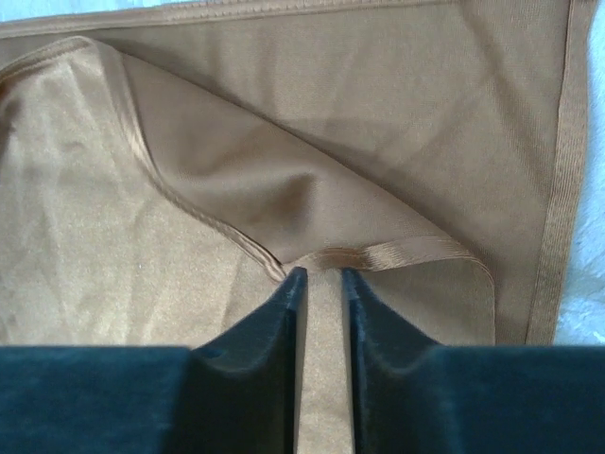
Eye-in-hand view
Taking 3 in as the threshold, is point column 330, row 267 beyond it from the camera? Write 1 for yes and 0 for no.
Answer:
1
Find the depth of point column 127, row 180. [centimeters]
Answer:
20.9 cm
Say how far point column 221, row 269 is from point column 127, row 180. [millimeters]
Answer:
67 mm
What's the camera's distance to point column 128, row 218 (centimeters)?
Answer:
21.6 cm
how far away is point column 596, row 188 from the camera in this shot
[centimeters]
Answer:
11.6 cm
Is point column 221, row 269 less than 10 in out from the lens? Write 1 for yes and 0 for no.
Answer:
1
